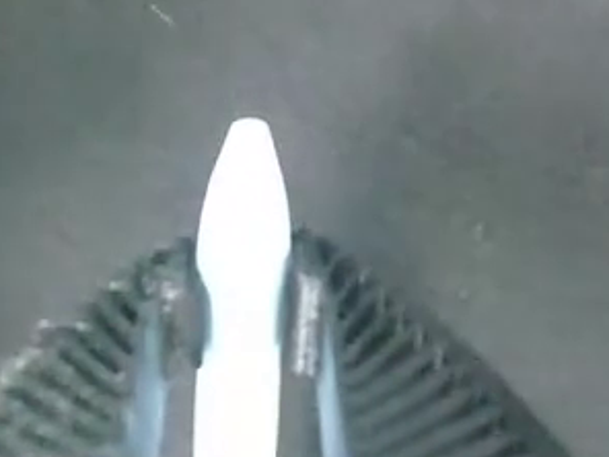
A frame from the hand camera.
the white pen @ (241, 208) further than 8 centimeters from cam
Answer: yes
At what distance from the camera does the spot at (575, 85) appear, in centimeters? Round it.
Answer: 15 centimeters
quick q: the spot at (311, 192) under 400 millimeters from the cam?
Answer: yes
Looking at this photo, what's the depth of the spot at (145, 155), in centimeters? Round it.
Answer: 15 centimeters
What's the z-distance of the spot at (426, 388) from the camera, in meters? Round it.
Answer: 0.10 meters
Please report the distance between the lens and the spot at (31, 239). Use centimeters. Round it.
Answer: 16 centimeters
